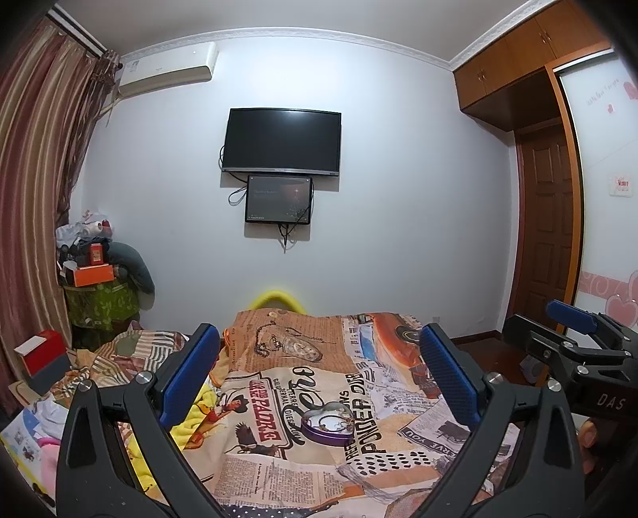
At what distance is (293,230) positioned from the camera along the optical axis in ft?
5.042

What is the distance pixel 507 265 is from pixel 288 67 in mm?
2515

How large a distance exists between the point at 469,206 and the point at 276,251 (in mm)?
1537

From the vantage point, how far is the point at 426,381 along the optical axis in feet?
2.047

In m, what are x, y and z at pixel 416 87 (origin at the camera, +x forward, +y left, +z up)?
(1.502, -0.769, 1.353)

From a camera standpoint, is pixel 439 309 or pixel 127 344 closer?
pixel 127 344

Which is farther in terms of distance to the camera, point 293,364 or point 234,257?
point 234,257

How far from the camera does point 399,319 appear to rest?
0.948 m

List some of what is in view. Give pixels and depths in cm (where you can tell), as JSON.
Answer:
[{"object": "small screen", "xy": [278, 199], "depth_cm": 142.2}, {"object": "cluttered stand", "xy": [100, 295]}, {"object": "chain necklace", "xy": [275, 343]}, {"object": "newspaper-print bedspread", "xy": [279, 470]}, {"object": "wooden door", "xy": [546, 235]}, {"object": "purple heart-shaped jewelry box", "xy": [328, 426], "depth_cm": 36.7}]

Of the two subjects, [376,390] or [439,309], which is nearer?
[376,390]

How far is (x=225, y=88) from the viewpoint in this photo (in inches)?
52.65

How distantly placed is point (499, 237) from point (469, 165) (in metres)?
0.705

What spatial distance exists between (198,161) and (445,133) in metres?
1.845

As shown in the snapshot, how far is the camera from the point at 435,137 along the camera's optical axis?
1578 millimetres

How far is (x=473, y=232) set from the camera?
1.723m

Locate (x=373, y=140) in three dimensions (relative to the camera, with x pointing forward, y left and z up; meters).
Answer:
(1.524, -0.366, 0.799)

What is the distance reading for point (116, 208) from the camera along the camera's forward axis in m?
1.327

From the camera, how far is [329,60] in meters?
1.395
